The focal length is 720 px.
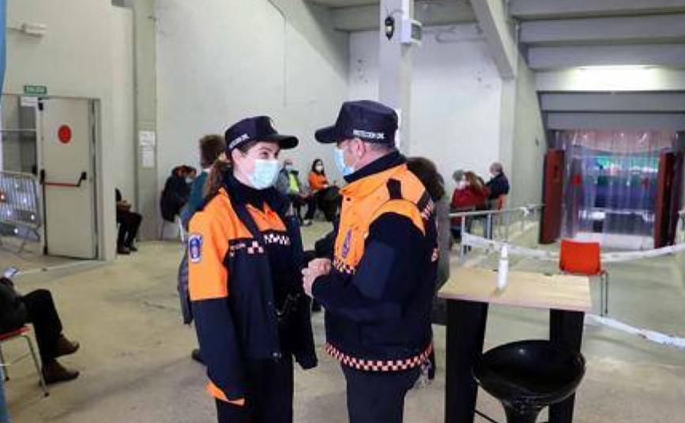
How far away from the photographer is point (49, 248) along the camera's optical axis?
27.4 ft

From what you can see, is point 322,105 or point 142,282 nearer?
point 142,282

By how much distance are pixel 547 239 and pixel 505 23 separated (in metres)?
5.33

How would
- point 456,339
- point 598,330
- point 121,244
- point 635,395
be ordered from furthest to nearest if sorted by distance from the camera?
point 121,244
point 598,330
point 635,395
point 456,339

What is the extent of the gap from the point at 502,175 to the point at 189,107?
5040mm

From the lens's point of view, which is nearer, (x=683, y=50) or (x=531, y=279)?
(x=531, y=279)

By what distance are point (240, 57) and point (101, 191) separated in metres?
4.03

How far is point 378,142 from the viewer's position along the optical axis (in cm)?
223

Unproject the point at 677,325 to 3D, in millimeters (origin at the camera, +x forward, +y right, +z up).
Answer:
(6924, 3179, -1084)

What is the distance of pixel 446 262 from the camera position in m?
4.25

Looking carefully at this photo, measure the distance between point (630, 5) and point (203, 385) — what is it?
8.63 meters

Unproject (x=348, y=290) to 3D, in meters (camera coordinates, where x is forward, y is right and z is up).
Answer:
(2.13, 0.02, -0.23)

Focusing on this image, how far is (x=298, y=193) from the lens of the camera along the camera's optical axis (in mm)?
12044

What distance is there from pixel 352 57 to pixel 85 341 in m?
10.1

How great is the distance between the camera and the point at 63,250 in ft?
27.0

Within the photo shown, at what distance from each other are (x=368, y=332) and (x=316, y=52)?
11.4 metres

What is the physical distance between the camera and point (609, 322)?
477cm

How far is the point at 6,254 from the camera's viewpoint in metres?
8.39

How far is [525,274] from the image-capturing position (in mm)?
3150

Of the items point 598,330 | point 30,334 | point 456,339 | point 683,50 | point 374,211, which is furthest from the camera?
point 683,50

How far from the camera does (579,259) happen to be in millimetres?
6603

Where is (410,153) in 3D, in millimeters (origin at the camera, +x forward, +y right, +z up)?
(13219, 1224, 1043)

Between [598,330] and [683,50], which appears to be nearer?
[598,330]
